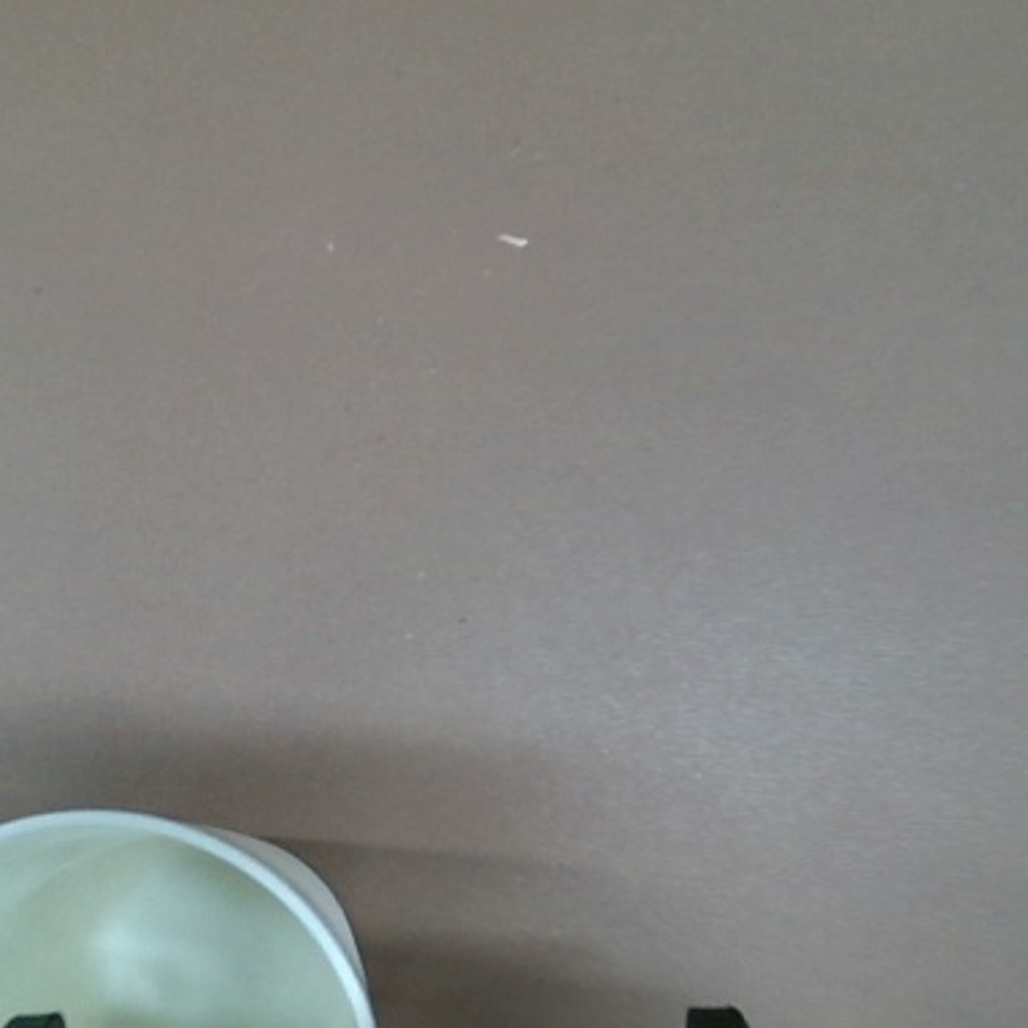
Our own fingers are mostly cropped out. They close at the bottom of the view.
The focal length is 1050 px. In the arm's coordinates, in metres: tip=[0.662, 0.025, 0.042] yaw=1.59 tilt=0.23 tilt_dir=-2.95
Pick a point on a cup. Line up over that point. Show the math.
Cup: at (198, 964)
Spot straight below the gripper: (378, 1026)
Error right in the picture ≈ -0.040 m
Error up in the picture ≈ 0.001 m
Picture right, in the arm's axes = (cos(yaw), sin(yaw)) = (cos(1.59), sin(1.59)) = (-0.019, 1.000)
Picture up, in the arm's axes = (-sin(yaw), cos(yaw)) = (-1.000, -0.019)
Move = error right * picture right + error up * picture up = -0.040 * (-0.019, 1.000) + 0.001 * (-1.000, -0.019) = (0.000, -0.040) m
Goal = tip + move = (0.662, 0.025) + (0.000, -0.040) = (0.662, -0.015) m
Distance to move = sqrt(0.000^2 + (-0.040)^2) = 0.040 m
Lined up already (within 0.02 m)? 0.040 >= 0.02, so no
